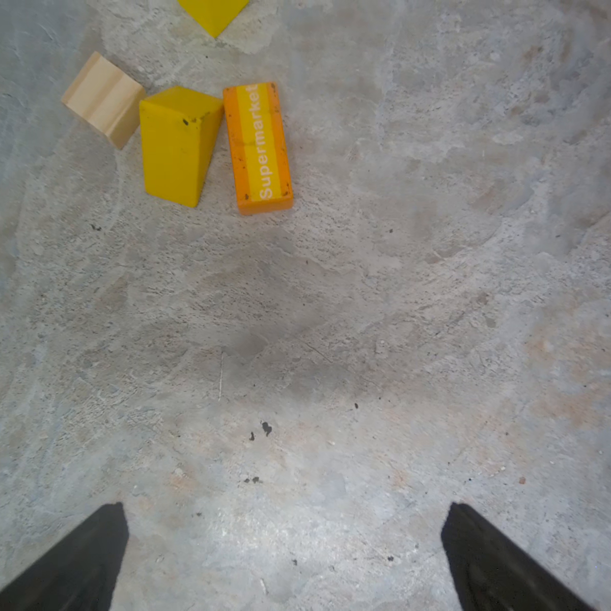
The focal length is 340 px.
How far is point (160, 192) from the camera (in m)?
0.182
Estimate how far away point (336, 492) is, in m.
0.182
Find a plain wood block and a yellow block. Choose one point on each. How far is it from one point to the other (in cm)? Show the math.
Plain wood block: pixel (104, 96), depth ≈ 17.2 cm
Yellow block: pixel (182, 115), depth ≈ 15.8 cm
Difference in the image plane ≈ 4.6 cm
Depth difference = 17.2 - 15.8 = 1.4 cm
Total distance = sqrt(difference in the image plane^2 + depth difference^2) = sqrt(4.6^2 + 1.4^2) = 4.8 cm
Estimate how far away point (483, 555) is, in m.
0.076
